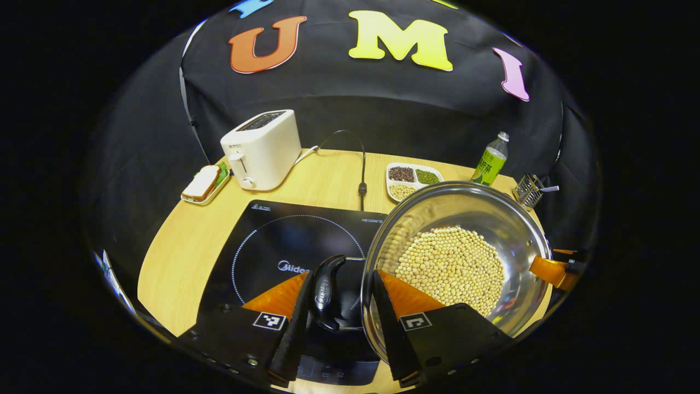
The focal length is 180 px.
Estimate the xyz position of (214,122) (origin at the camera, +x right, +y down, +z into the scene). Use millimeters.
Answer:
(-552, -362, 486)

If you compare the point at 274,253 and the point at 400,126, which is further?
the point at 400,126

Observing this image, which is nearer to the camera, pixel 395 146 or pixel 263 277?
pixel 263 277

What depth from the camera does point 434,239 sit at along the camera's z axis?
0.196 meters

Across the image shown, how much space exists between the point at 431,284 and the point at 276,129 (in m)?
0.414

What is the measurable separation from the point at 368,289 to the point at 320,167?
1.288ft

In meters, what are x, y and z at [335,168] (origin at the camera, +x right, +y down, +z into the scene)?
(-0.036, -0.098, 0.455)

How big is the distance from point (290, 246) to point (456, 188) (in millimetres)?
235

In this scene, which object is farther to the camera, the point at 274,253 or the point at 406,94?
the point at 406,94

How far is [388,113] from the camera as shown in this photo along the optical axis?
47.5 cm

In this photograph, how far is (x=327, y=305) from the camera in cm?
10.7

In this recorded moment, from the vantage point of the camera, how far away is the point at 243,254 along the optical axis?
21.3cm

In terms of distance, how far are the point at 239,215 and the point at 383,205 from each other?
0.310 m

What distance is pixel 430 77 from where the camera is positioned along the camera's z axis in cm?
36.2

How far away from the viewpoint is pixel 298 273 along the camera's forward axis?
201mm

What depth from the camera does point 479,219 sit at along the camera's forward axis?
0.191m

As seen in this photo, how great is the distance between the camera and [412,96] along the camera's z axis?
42.2 cm

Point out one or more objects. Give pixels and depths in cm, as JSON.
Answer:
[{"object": "induction cooktop", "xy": [284, 251], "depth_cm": 22.3}, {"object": "pot", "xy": [456, 262], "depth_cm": 17.2}]
